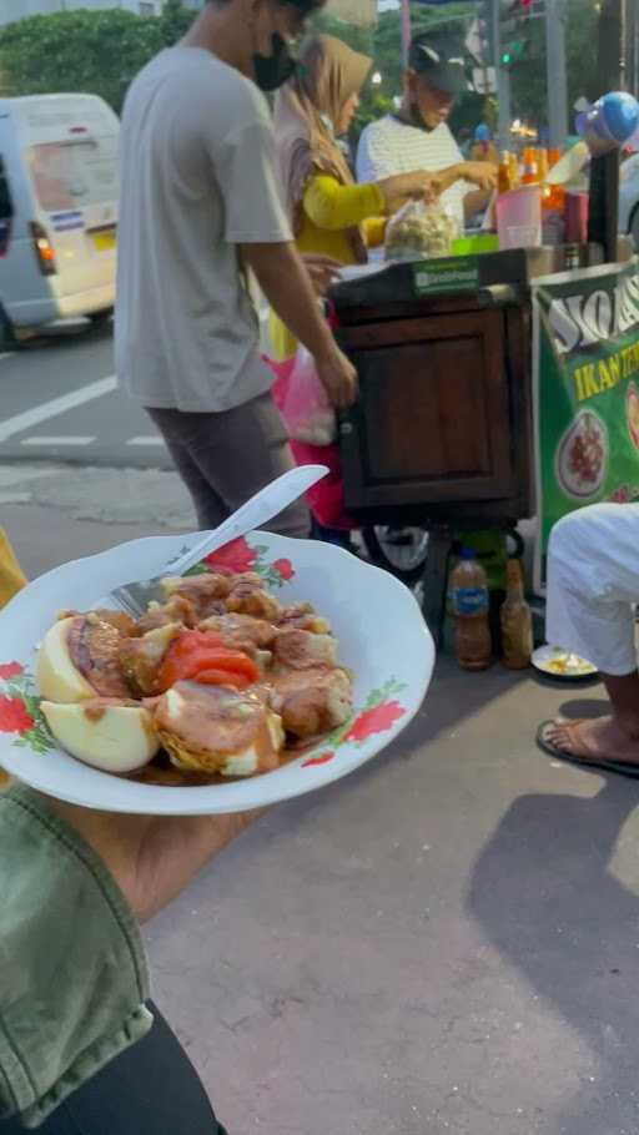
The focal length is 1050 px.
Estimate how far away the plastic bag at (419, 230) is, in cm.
367.8
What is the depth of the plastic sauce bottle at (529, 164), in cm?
392.4
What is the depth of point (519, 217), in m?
3.627
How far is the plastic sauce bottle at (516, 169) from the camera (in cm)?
389.3
